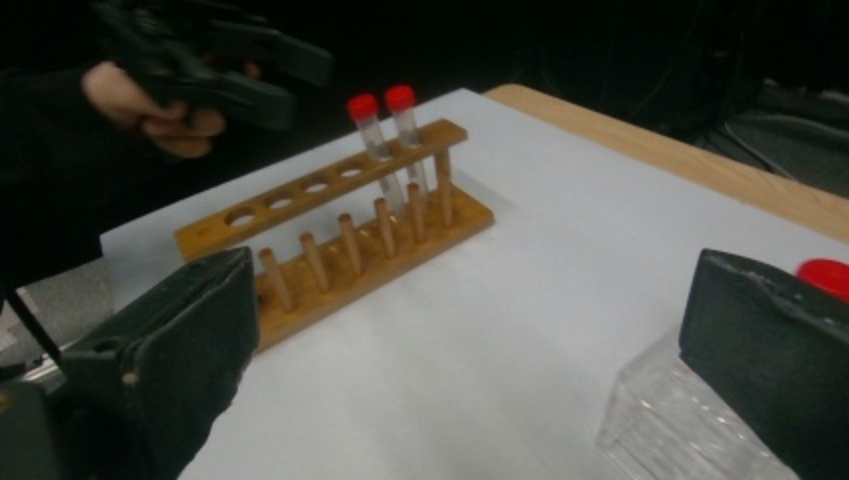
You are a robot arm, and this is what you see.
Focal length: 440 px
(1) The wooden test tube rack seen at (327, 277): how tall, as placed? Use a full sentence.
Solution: The wooden test tube rack seen at (327, 277) stands 8.6 cm high.
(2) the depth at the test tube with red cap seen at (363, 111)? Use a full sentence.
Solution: The z-distance from the camera to the test tube with red cap seen at (363, 111) is 32.4 cm.
